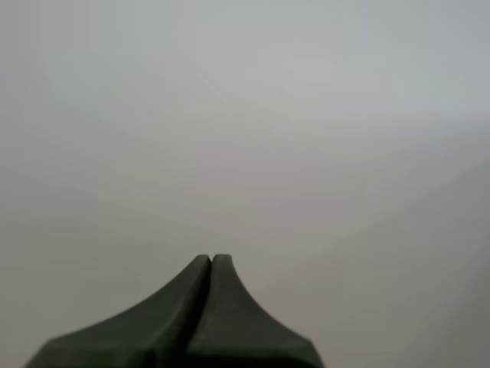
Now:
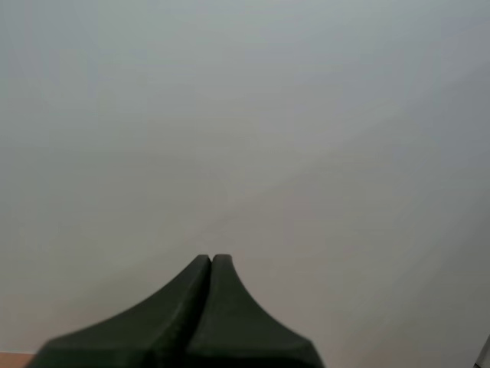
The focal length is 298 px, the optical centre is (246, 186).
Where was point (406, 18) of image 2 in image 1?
[359, 161]
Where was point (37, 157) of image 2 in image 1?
[36, 257]
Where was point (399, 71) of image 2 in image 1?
[358, 199]
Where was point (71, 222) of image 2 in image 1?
[52, 323]
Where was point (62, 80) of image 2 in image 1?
[75, 192]
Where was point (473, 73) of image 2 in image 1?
[416, 204]
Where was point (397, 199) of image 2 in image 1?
[367, 310]
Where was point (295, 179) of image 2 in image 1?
[274, 287]
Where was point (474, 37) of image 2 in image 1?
[412, 178]
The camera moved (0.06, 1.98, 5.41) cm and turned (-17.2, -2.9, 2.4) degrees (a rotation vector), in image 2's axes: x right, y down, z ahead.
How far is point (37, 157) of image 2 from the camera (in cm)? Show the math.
Same point in image 1: (36, 257)
Lens distortion: small
Without the rotation = (36, 257) rotated by (17.2, 2.9, -2.4) degrees = (64, 173)
Disparity in x = 64 - 37 = 27 px
Pixels from centre = 64 - 246 = -182 px
Depth = (focal length × move right - pixels from centre × move ahead) / disparity = (298 × 0.06 - (-182) × 5.41) / 27 = (17.88 - (-984.62)) / 27 = 1002.5 / 27 = 37.1 cm
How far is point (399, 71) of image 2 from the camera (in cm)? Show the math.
Same point in image 1: (358, 199)
Lens distortion: small
Without the rotation = (358, 199) rotated by (17.2, 2.9, -2.4) degrees = (379, 102)
Disparity in y = 102 - 71 = 31 px
Pixels from centre = 102 - 186 = -84 px
Depth = (focal length × move down - pixels from centre × move ahead) / disparity = (298 × 1.98 - (-84) × 5.41) / 31 = (590.04 - (-454.44)) / 31 = 1044.48 / 31 = 33.7 cm
